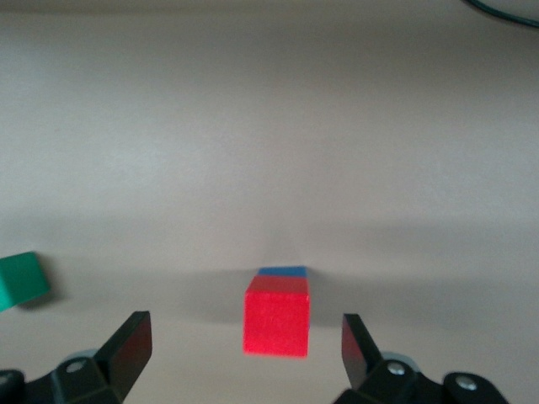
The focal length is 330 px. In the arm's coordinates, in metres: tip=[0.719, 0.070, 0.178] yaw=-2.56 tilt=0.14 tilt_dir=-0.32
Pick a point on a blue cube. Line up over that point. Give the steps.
Blue cube: pixel (283, 272)
Where the gripper would land: (274, 259)
Gap right in the picture ~ 0.009 m
Gap up in the picture ~ -0.010 m
Picture right, in the arm's axes = (cos(yaw), sin(yaw)) = (cos(-2.56), sin(-2.56)) = (-0.836, -0.549)
Picture up, in the arm's axes = (-sin(yaw), cos(yaw)) = (0.549, -0.836)
Move = gap right * picture right + gap up * picture up = 0.009 * (-0.836, -0.549) + (-0.010) * (0.549, -0.836) = (-0.013, 0.003) m
Target = tip + move = (0.719, 0.070) + (-0.013, 0.003) = (0.706, 0.073) m
Distance to move = sqrt((-0.013)**2 + 0.003**2) = 0.013 m
Already lined up (within 0.02 m)? 0.013 < 0.02, so yes
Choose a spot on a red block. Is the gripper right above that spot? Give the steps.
Red block: pixel (277, 318)
Where the gripper would land: (274, 259)
Gap right in the picture ~ 0.008 m
Gap up in the picture ~ -0.030 m
Picture right, in the arm's axes = (cos(yaw), sin(yaw)) = (cos(-2.56), sin(-2.56)) = (-0.836, -0.549)
Picture up, in the arm's axes = (-sin(yaw), cos(yaw)) = (0.549, -0.836)
Move = gap right * picture right + gap up * picture up = 0.008 * (-0.836, -0.549) + (-0.030) * (0.549, -0.836) = (-0.023, 0.021) m
Target = tip + move = (0.719, 0.070) + (-0.023, 0.021) = (0.696, 0.091) m
Distance to move = sqrt((-0.023)**2 + 0.021**2) = 0.031 m
Lined up (within 0.02 m)? 0.031 >= 0.02, so no
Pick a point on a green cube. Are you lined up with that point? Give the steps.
Green cube: pixel (20, 280)
Where the gripper would land: (274, 259)
Gap right in the picture ~ -0.260 m
Gap up in the picture ~ -0.017 m
Picture right, in the arm's axes = (cos(yaw), sin(yaw)) = (cos(-2.56), sin(-2.56)) = (-0.836, -0.549)
Picture up, in the arm's axes = (-sin(yaw), cos(yaw)) = (0.549, -0.836)
Move = gap right * picture right + gap up * picture up = -0.260 * (-0.836, -0.549) + (-0.017) * (0.549, -0.836) = (0.208, 0.157) m
Target = tip + move = (0.719, 0.070) + (0.208, 0.157) = (0.927, 0.227) m
Distance to move = sqrt(0.208**2 + 0.157**2) = 0.261 m
Lined up (within 0.02 m)? 0.261 >= 0.02, so no
